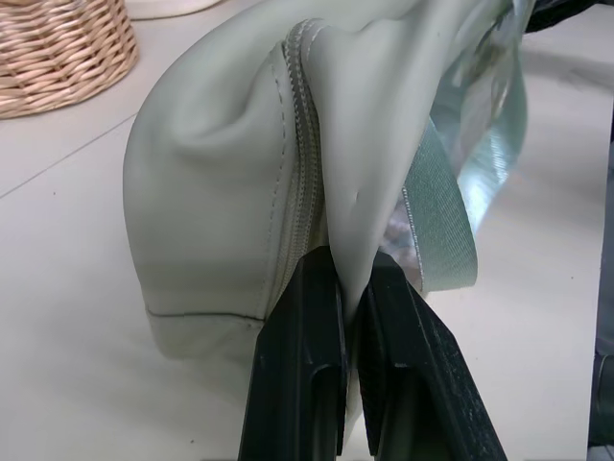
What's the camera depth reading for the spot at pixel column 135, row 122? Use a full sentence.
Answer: The camera is separated from the spot at pixel column 135, row 122 by 10.5 centimetres.
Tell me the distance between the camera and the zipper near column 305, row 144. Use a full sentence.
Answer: The zipper near column 305, row 144 sits 8.8 centimetres from the camera.
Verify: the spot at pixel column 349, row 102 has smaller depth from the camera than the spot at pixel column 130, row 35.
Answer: Yes.
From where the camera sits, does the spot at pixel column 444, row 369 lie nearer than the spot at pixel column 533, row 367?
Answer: Yes.
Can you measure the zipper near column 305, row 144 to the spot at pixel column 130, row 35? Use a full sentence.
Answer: The estimated distance from the spot at pixel column 130, row 35 to the zipper near column 305, row 144 is 38.0 centimetres.
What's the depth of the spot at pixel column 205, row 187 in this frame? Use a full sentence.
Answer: From where the picture was taken, the spot at pixel column 205, row 187 is about 9.9 centimetres away.
